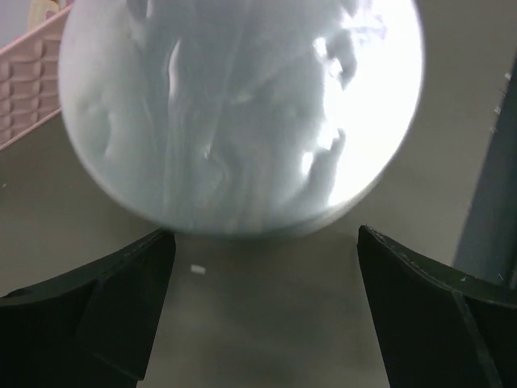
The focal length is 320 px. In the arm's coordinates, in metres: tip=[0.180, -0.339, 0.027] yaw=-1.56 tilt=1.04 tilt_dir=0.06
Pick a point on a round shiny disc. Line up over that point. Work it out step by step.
Round shiny disc: at (224, 117)
Going straight down, the gripper lands at: (267, 236)
Offset right in the image ≈ 0.000 m
Offset up in the image ≈ 0.021 m
Image right, in the arm's axes = (cos(yaw), sin(yaw)) = (cos(-1.56), sin(-1.56)) = (0.011, -1.000)
Image up, in the arm's axes = (-sin(yaw), cos(yaw)) = (1.000, 0.011)
Move = offset right × image right + offset up × image up = 0.000 × (0.011, -1.000) + 0.021 × (1.000, 0.011) = (0.021, 0.000) m
New position = tip + move = (0.180, -0.339) + (0.021, 0.000) = (0.201, -0.339) m
Distance to move = √(0.021² + 0.000²) = 0.021 m
Lined up before moving (within 0.02 m)? 0.021 ≥ 0.02, so no
